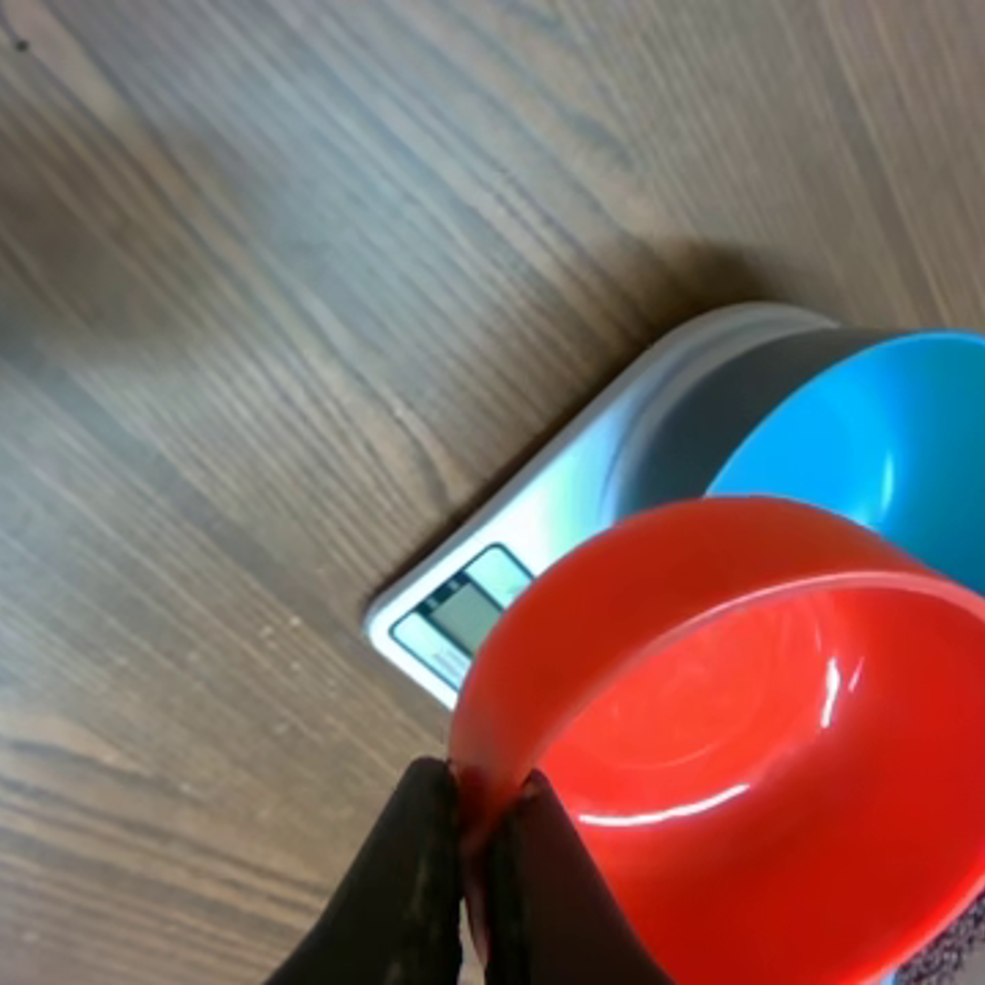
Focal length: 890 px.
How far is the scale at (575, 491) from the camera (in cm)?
34.0
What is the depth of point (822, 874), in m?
0.128
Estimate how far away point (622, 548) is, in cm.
9.8
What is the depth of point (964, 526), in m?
0.343
